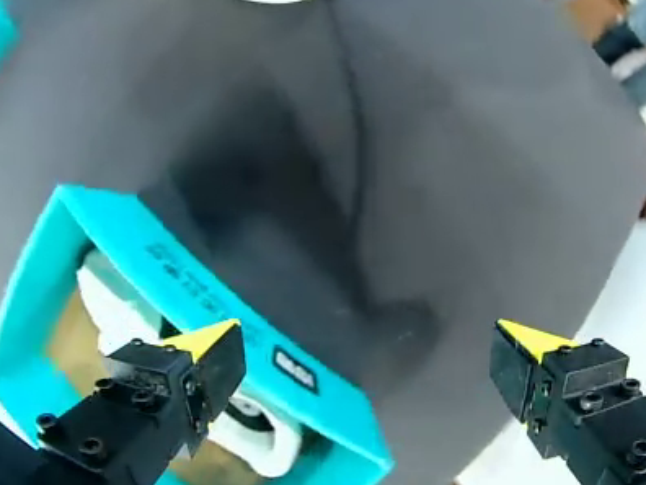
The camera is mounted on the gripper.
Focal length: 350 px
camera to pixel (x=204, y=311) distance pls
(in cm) Depth: 28.7 cm.
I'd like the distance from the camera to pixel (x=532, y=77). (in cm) About 38.0 cm.
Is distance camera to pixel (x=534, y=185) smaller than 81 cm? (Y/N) Y
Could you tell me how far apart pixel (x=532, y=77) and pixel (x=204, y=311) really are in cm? 49.9 cm or so.
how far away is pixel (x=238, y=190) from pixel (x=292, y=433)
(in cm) Just about 25.7 cm.
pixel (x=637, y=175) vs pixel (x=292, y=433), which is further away Pixel (x=637, y=175) lies farther out.
